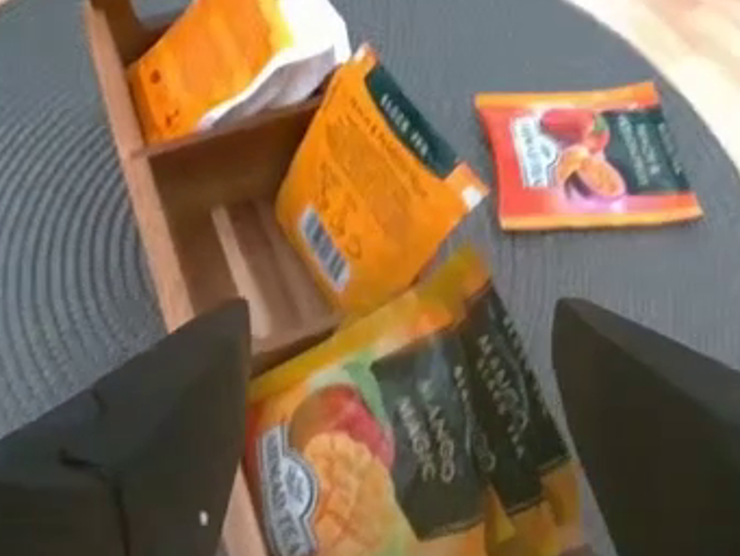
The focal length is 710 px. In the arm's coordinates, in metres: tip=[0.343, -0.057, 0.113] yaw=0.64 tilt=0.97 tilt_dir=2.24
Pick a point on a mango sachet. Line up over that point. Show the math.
Mango sachet: at (404, 422)
Going straight down, the gripper lands at: (400, 445)
Gap right in the picture ~ 0.001 m
Gap up in the picture ~ 0.004 m
Picture right, in the arm's axes = (cos(yaw), sin(yaw)) = (cos(0.64), sin(0.64)) = (0.802, 0.597)
Picture up, in the arm's axes = (-sin(yaw), cos(yaw)) = (-0.597, 0.802)
Move = gap right * picture right + gap up * picture up = 0.001 * (0.802, 0.597) + 0.004 * (-0.597, 0.802) = (-0.002, 0.004) m
New position = tip + move = (0.343, -0.057) + (-0.002, 0.004) = (0.341, -0.053) m
Distance to move = sqrt((-0.002)**2 + 0.004**2) = 0.004 m
Already lined up (within 0.02 m)? 0.004 < 0.02, so yes
